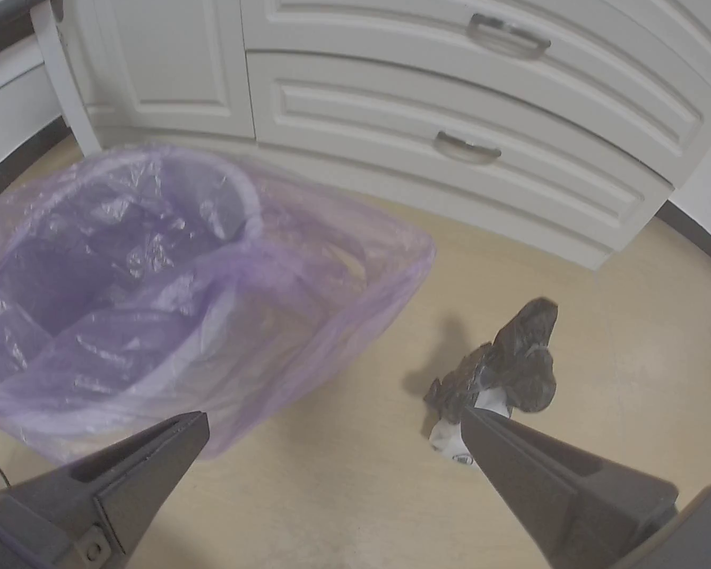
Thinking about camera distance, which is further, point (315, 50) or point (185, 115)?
point (185, 115)

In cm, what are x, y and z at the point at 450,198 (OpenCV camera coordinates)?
(18.6, -16.5, 50.9)

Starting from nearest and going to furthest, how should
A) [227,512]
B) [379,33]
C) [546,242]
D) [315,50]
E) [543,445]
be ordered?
[543,445] → [227,512] → [379,33] → [315,50] → [546,242]

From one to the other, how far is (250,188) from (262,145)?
0.435m

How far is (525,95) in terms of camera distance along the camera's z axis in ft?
1.027

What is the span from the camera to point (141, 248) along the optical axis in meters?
0.215

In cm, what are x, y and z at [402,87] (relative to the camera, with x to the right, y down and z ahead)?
(7.8, -29.9, 36.3)

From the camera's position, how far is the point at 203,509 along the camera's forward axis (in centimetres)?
22.7

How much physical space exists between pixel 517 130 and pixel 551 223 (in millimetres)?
211

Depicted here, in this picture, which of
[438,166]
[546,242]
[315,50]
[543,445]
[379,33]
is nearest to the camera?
[543,445]

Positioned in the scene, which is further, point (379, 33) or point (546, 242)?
point (546, 242)

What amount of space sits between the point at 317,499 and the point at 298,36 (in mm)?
626

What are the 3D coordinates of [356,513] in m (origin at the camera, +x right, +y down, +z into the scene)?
(0.007, 0.256, 0.256)

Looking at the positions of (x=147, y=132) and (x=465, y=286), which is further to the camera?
(x=147, y=132)

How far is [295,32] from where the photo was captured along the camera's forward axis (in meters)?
0.317

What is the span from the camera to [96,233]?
7.32 inches

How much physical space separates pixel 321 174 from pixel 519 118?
37.9 centimetres

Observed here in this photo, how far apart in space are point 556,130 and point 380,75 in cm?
28.4

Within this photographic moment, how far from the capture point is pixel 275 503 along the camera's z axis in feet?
0.816

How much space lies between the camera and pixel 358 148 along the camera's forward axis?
0.468 m

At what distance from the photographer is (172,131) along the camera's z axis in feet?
1.713

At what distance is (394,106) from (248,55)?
267 millimetres

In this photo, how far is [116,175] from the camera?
182 millimetres
